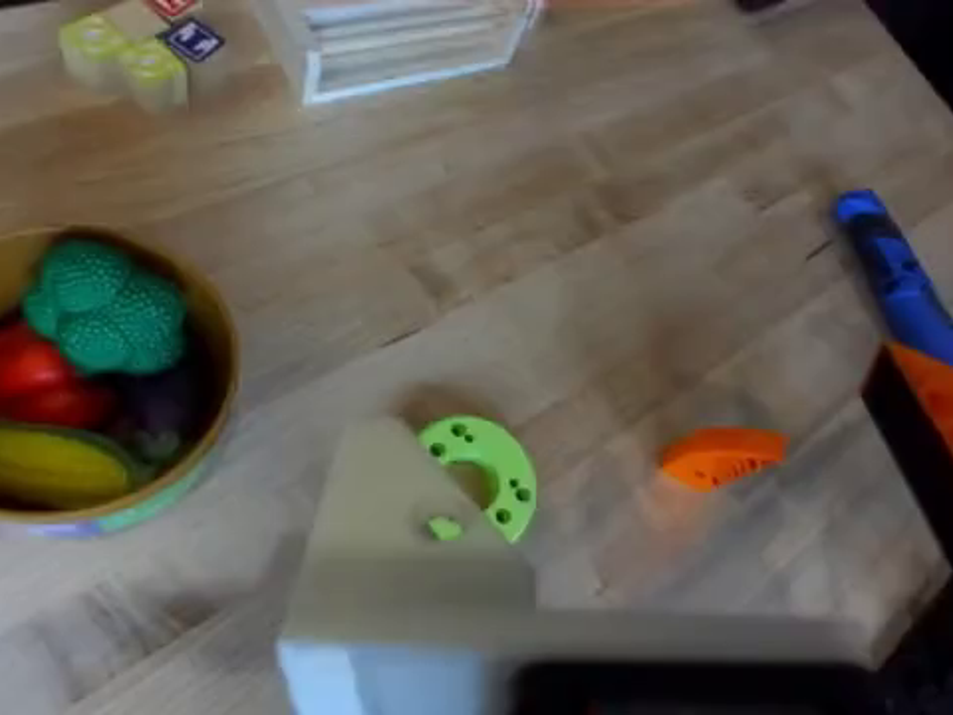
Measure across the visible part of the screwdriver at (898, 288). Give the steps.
Actual size: about 5.6 cm
Opposite edges: (874, 302), (926, 272)
Size in the image = sqrt((926 - 874)^2 + (302 - 272)^2) = 60 px
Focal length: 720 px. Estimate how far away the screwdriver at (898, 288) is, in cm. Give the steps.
Distance = focal length * actual size / size in the image = 720 * 5.6 / 60 = 67.2 cm
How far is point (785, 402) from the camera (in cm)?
61.8
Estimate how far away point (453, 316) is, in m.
0.54
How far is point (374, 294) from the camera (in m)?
0.52
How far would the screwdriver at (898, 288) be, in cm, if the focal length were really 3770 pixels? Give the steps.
Distance = focal length * actual size / size in the image = 3770 * 5.6 / 60 = 351.9 cm
